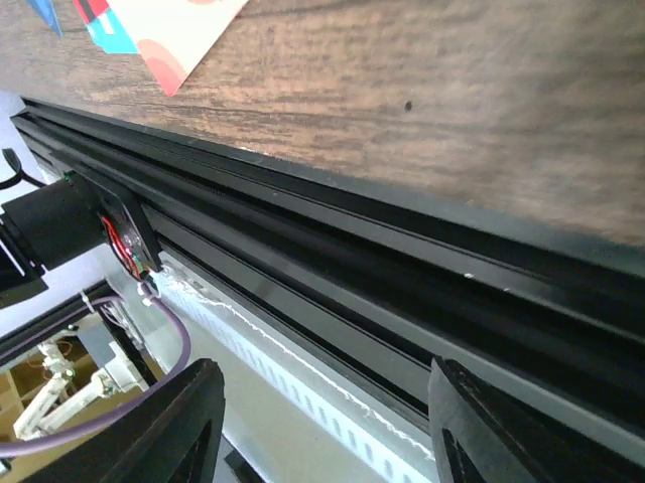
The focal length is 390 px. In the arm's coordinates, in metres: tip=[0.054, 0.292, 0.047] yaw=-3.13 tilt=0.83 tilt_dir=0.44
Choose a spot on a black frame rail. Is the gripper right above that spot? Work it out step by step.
Black frame rail: at (381, 277)
Where the gripper would land: (435, 280)
Gap right in the image ≈ -0.017 m
Gap up in the image ≈ -0.009 m
Image right, in the arm's axes = (cos(yaw), sin(yaw)) = (cos(-3.13), sin(-3.13)) = (-1.000, -0.012)
Image up, in the arm's axes = (-sin(yaw), cos(yaw)) = (0.012, -1.000)
Move = gap right × image right + gap up × image up = -0.017 × (-1.000, -0.012) + (-0.009) × (0.012, -1.000) = (0.017, 0.009) m
New position = tip + move = (0.054, 0.292) + (0.017, 0.009) = (0.071, 0.301) m
Distance to move = √(0.017² + 0.009²) = 0.019 m
Lined up (within 0.02 m)? 0.019 < 0.02, so yes
